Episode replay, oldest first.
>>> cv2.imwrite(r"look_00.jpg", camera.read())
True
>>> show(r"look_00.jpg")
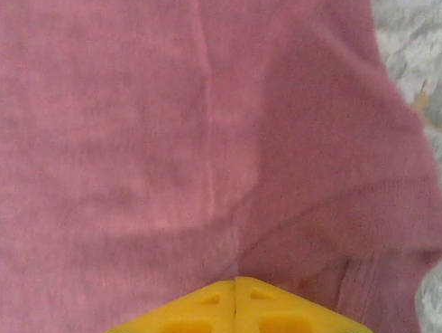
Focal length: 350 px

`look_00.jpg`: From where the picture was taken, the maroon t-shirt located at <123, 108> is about 3.7 inches away.
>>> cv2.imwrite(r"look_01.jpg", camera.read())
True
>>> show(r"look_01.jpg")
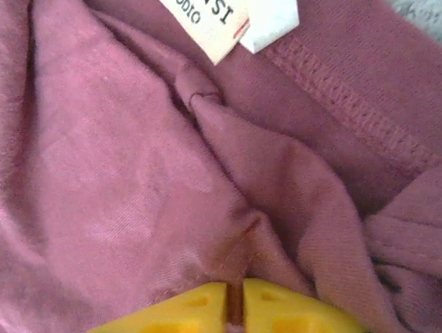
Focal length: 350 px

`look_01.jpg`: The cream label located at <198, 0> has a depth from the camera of 3.4 inches.
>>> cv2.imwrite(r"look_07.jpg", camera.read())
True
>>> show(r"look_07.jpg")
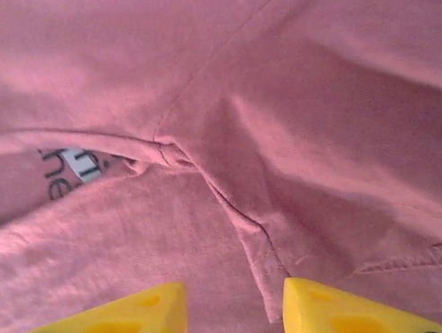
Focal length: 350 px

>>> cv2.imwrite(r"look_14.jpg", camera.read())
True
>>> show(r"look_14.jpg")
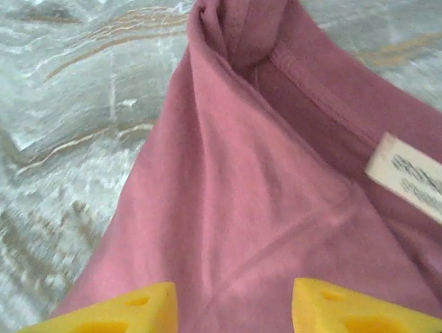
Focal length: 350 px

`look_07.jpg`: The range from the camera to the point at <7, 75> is 7.3 inches.
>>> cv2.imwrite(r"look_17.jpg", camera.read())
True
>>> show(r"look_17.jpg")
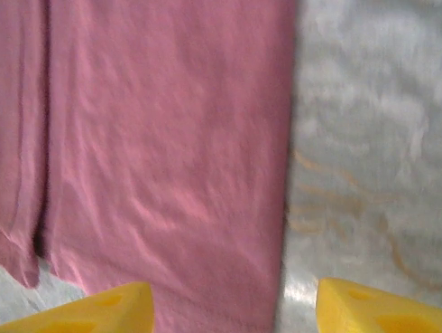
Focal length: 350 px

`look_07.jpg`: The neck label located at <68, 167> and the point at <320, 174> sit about 4.7 inches from each other.
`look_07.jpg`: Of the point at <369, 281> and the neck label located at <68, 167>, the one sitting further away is the neck label located at <68, 167>.
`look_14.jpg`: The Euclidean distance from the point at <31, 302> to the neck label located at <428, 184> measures 8.9 inches.
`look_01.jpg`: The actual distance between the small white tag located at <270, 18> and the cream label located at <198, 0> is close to 0.8 inches.
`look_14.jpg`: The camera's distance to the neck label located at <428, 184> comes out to 4.8 inches.
